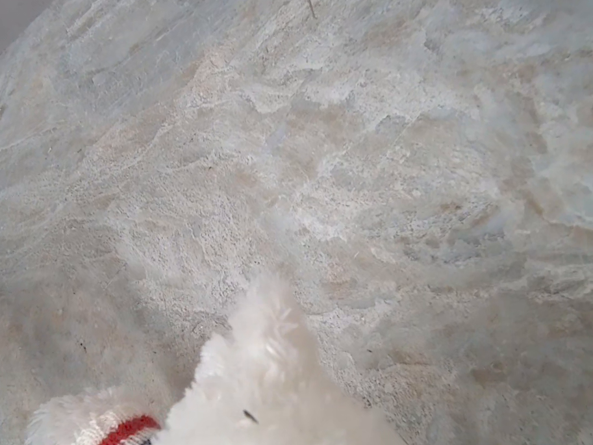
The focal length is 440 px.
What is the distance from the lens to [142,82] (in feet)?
1.359

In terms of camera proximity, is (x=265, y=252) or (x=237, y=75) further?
(x=237, y=75)

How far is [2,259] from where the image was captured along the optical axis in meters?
0.367

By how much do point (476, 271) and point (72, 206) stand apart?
321 mm

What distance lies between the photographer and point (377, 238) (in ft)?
0.961

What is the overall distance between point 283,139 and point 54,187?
21.3cm

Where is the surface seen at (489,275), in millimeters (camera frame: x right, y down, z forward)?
(111, 31, 266)

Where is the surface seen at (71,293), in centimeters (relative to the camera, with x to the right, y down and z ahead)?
(-18.1, 5.3, 33.3)

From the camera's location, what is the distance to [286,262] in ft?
0.984

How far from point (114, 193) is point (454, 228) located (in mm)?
265

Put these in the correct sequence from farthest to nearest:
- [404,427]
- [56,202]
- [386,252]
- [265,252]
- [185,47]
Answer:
[185,47] > [56,202] > [265,252] > [386,252] > [404,427]

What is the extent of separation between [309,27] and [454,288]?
23.5 centimetres

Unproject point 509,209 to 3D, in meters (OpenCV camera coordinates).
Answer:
(0.126, -0.004, 0.282)

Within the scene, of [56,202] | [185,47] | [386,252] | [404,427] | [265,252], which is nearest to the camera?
[404,427]

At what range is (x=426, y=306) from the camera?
0.873 ft

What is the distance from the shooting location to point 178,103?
392 millimetres

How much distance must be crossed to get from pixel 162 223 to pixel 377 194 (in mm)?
164

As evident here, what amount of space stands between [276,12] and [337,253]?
219 millimetres

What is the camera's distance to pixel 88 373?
0.978 ft

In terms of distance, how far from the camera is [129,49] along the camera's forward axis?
1.439ft

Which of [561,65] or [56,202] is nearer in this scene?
[561,65]

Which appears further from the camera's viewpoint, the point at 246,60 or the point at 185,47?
the point at 185,47

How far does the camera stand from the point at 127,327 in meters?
0.307
